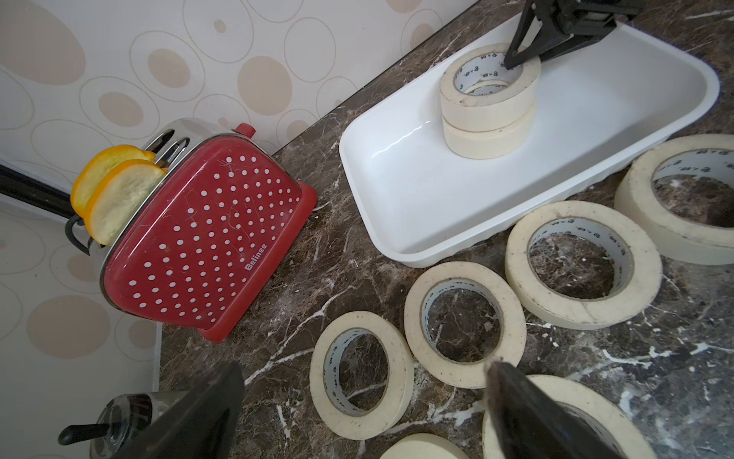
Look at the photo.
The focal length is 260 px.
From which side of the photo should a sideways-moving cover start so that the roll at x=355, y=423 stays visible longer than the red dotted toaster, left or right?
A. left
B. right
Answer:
A.
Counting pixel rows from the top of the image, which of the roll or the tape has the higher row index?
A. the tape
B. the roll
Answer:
B.
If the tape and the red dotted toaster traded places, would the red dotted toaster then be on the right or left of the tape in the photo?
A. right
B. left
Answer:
A.
